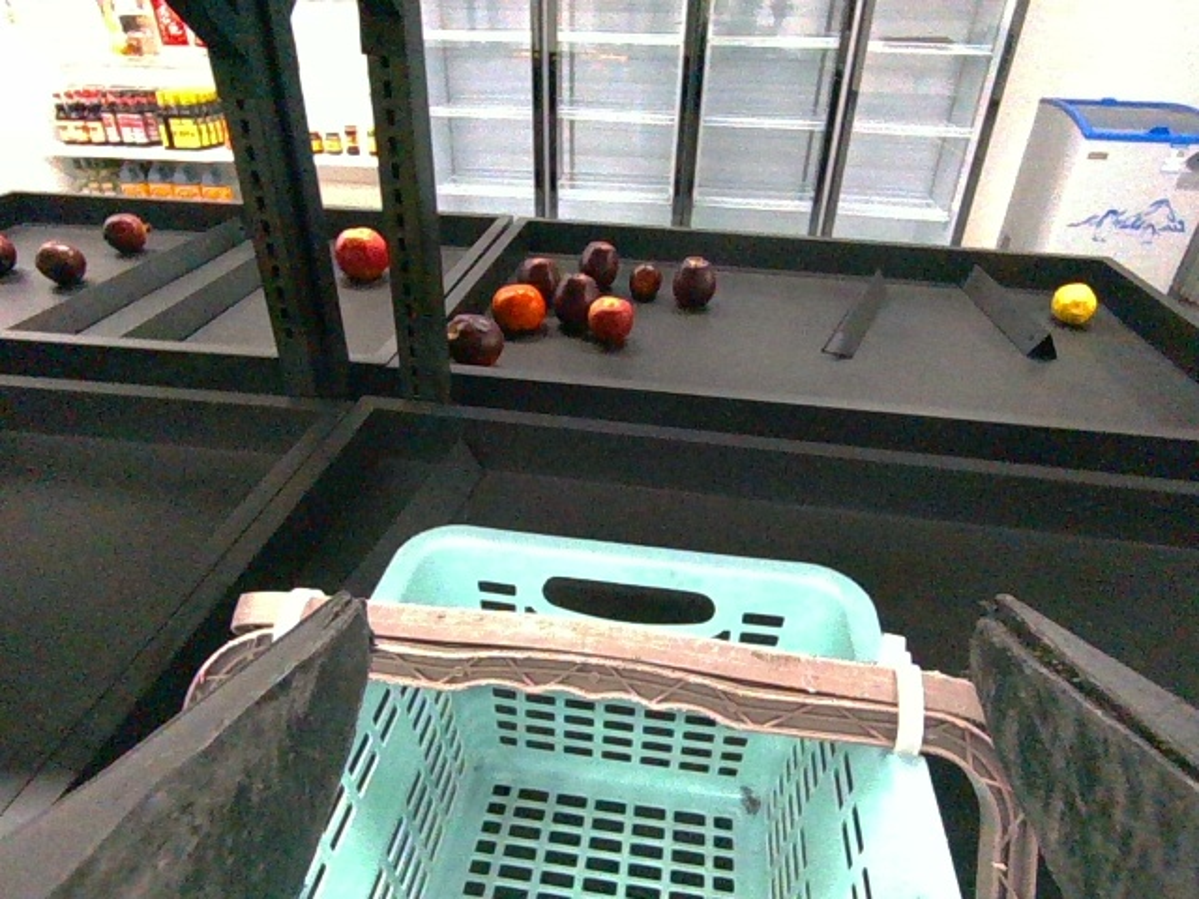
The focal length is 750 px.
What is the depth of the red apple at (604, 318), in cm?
130.0
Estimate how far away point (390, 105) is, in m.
0.71
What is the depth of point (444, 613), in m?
0.26
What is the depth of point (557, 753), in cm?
55.2
